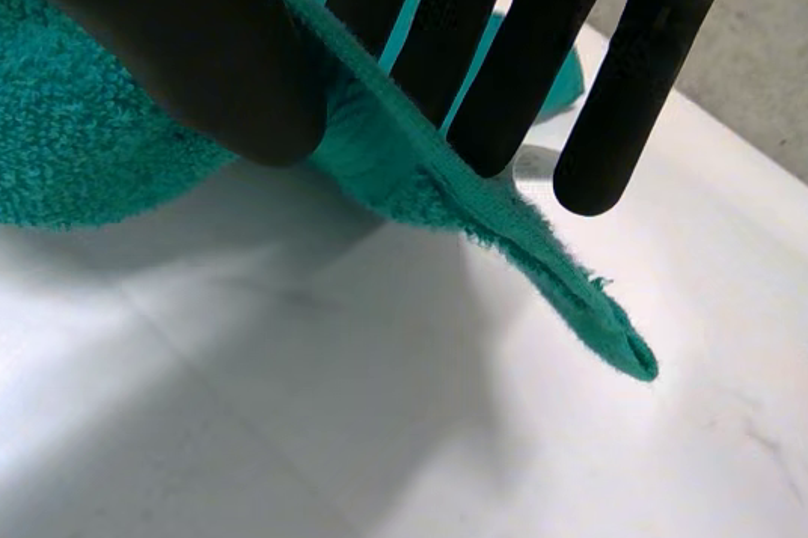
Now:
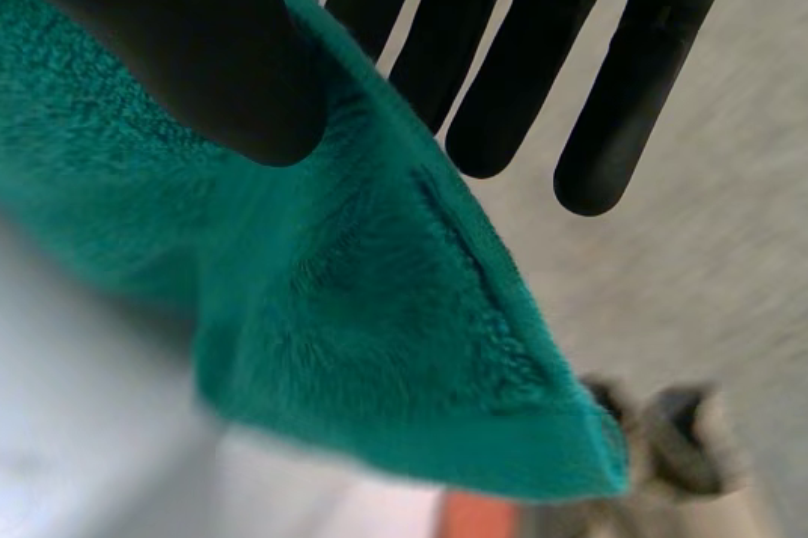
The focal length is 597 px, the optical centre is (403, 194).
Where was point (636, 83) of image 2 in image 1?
on the gripper
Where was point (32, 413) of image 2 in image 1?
[288, 233]
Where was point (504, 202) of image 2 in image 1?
[780, 8]
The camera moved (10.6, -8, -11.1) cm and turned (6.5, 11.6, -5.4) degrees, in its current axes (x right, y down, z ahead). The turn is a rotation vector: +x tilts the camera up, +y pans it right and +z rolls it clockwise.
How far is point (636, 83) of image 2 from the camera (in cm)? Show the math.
Match in image 1: it moves with the camera, so can't triangulate
Estimated depth ≈ 11.8 cm
